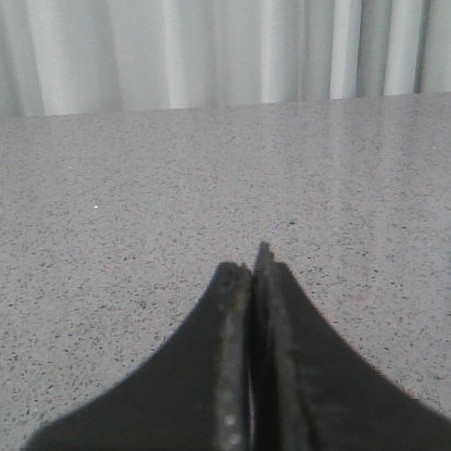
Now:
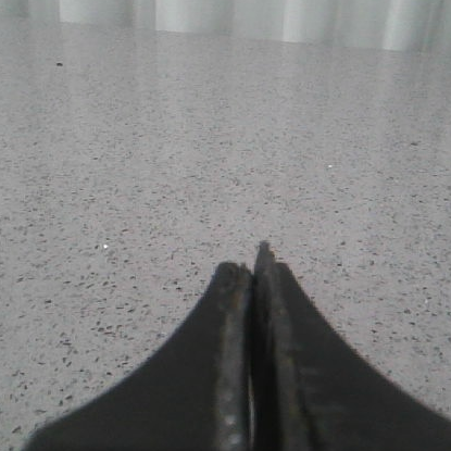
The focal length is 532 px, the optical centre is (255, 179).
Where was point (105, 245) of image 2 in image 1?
[35, 410]
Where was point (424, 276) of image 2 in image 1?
hidden
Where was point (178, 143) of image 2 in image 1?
[86, 270]
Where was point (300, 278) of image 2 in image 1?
hidden
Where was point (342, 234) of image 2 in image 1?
hidden
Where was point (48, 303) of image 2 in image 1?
out of view
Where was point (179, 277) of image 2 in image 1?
hidden
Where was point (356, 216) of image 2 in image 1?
hidden
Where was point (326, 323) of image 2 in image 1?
on the gripper
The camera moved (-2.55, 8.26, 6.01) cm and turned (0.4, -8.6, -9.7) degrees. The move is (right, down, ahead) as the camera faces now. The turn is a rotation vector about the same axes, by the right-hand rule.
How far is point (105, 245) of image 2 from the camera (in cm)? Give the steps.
Same point in image 1: (35, 410)
Lens distortion: small
Without the rotation = (35, 410) rotated by (-0.4, 8.6, 9.7) degrees = (89, 370)
Parallax in y = 370 − 245 = 125 px
Pixels from centre = 370 − 179 = 191 px
Depth = (focal length × move down − pixels from centre × move ahead) ÷ parallax = (532 × 8.26 − 191 × 6.01) ÷ 125 = (4394.32 − 1147.91) ÷ 125 = 3246.41 ÷ 125 = 26.0 cm
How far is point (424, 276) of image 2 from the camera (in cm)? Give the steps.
Same point in image 1: hidden, so can't triangulate
Depth by eye ≈ 25.3 cm
